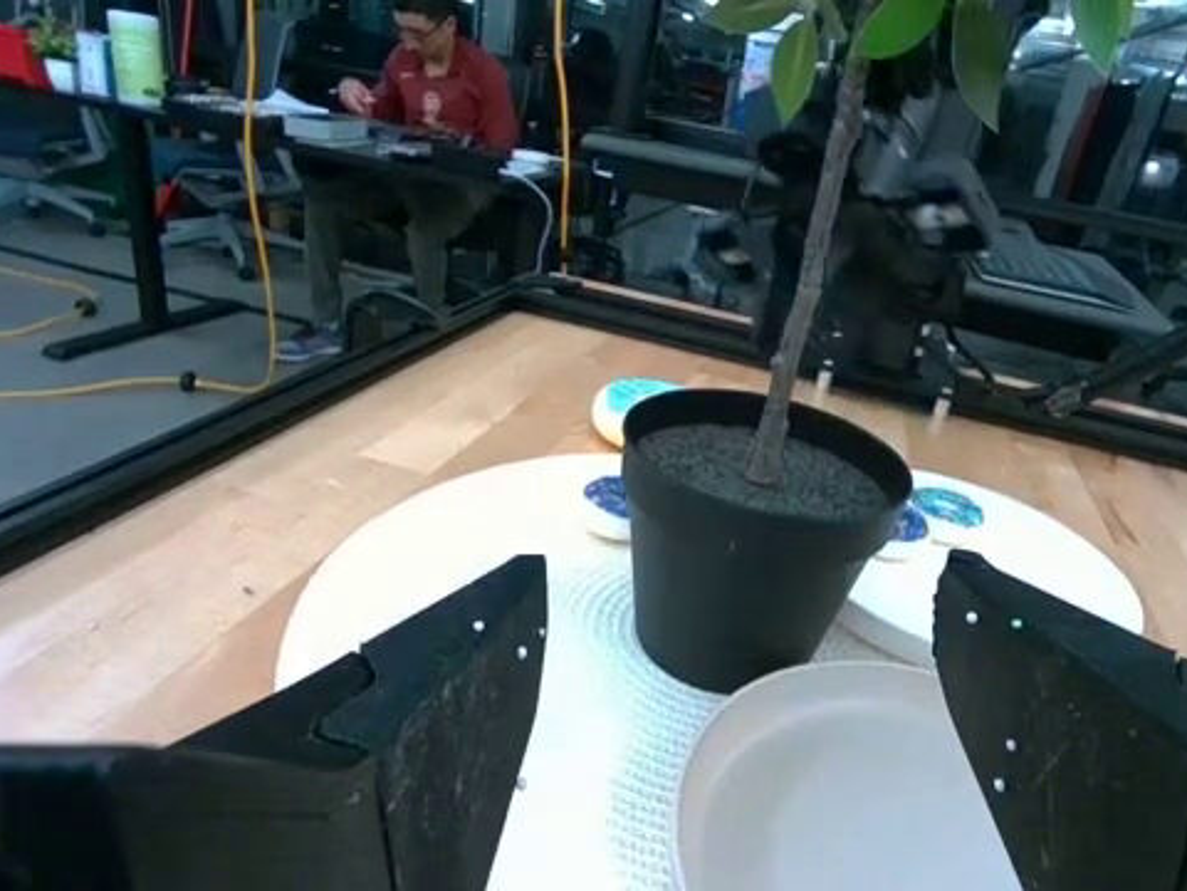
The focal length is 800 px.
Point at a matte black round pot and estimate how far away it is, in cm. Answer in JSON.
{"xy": [745, 572], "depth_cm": 30.1}
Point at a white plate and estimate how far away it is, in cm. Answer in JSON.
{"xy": [827, 795], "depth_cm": 29.6}
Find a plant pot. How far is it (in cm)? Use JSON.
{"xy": [63, 70], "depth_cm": 212.5}
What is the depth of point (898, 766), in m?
0.314
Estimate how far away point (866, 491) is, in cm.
34.3
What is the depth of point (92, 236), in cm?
345.1
